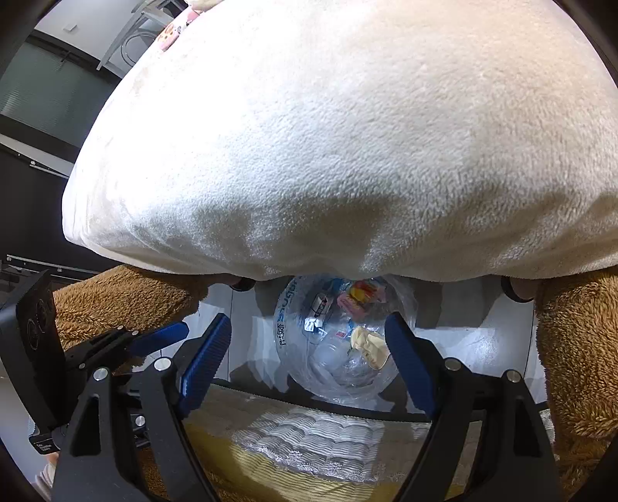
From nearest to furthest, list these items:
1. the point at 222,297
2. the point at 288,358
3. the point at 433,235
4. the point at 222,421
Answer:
the point at 433,235
the point at 222,421
the point at 288,358
the point at 222,297

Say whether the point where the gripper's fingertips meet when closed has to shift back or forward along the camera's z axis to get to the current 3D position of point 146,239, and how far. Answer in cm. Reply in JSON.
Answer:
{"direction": "forward", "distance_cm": 3.6}

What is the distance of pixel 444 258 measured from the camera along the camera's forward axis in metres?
0.112

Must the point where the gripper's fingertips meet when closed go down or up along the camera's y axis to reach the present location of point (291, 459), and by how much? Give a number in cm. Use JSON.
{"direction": "down", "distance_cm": 24.8}

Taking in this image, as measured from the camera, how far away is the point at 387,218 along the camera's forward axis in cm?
8.8

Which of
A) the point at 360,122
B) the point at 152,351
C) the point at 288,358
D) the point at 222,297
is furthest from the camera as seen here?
the point at 222,297

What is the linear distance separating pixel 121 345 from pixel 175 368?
0.130m

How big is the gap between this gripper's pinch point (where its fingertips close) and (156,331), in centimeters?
13.4

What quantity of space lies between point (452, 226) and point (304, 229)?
6.5cm

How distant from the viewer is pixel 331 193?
83mm

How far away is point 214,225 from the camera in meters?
0.121

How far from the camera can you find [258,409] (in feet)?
1.239

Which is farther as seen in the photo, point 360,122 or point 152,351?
point 152,351

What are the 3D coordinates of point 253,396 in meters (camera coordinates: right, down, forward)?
(-0.111, 0.297, 0.430)

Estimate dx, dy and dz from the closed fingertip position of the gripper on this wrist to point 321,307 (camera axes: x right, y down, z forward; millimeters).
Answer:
(33, 75, 373)

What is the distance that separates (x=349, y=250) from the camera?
12.5 cm

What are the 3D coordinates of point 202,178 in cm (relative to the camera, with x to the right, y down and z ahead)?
(-4.9, -3.7, 10.0)

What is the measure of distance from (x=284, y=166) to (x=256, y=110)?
2.8cm

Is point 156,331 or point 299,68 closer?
point 299,68

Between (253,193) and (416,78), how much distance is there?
75 mm

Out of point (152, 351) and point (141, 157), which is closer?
point (141, 157)

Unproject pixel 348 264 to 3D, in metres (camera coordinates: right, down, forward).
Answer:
(0.027, 0.005, 0.148)

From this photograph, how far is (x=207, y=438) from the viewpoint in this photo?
254mm

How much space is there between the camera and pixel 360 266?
0.146 meters

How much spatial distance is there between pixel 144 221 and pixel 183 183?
6.4 centimetres

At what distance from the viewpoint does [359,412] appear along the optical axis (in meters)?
0.440

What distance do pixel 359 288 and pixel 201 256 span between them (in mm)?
357
